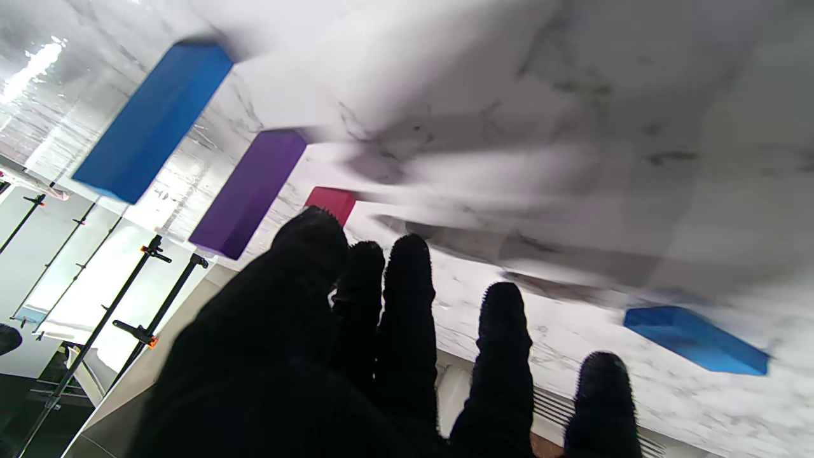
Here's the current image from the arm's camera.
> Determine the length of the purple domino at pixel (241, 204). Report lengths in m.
0.043m.
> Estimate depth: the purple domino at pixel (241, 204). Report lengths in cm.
10.2cm.
